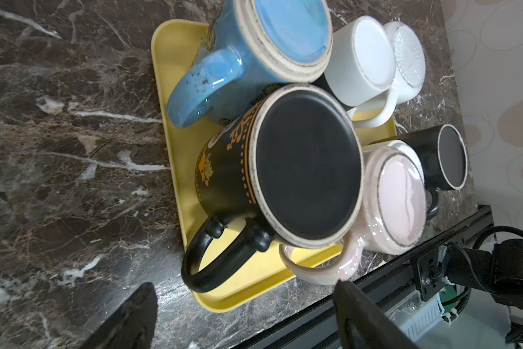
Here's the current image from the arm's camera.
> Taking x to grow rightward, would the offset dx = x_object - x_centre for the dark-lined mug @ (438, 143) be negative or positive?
positive
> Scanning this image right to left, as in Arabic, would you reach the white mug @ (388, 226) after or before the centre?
before
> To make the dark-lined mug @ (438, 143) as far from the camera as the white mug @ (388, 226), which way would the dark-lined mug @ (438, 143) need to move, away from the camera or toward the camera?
toward the camera
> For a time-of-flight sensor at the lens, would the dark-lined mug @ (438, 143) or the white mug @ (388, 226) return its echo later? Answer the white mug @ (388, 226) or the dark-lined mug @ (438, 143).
the dark-lined mug
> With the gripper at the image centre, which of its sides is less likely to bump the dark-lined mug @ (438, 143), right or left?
left
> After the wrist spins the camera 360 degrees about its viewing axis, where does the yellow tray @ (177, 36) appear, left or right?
left
